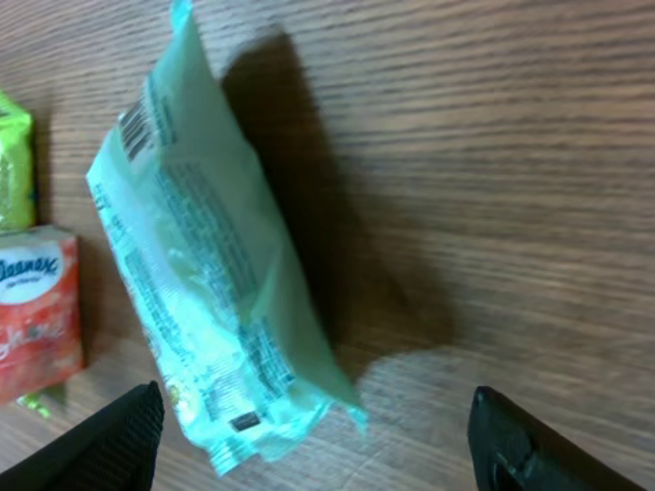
How far ahead of the fingertips is the barcode at [135, 128], measured along the gripper's pointing direction (mm)?
51mm
What's the approach distance from the fingertips to the pale green wipes pack (mm)?
27mm
Which way, and how far, should the hand shift sideways to be centered on the pale green wipes pack (mm)?
Left: 27mm
